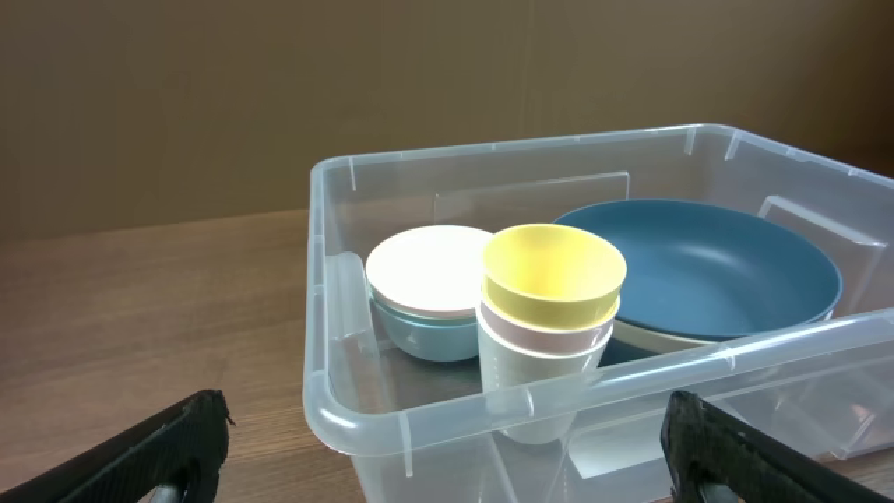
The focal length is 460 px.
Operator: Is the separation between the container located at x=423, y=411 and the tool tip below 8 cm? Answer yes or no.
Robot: Yes.
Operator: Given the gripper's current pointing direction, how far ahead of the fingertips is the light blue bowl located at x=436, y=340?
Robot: 18.7 cm from the fingertips.
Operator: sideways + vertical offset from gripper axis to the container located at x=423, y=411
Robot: You'd move 0.7 cm left and 3.8 cm down.
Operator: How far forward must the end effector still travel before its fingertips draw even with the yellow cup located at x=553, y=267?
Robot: 15.6 cm forward.
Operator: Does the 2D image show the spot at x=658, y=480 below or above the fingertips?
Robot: The spot at x=658, y=480 appears below the fingertips in the 2D image.
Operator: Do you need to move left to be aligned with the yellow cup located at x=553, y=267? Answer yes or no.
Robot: No.
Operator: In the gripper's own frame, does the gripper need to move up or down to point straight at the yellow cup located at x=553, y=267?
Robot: It's down in the gripper's frame.
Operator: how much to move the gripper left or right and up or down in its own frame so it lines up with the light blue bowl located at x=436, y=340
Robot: Go 0.8 cm left and 12.2 cm down.
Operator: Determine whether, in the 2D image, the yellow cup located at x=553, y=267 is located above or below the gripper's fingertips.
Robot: In the 2D image, the yellow cup located at x=553, y=267 is above the gripper's fingertips.
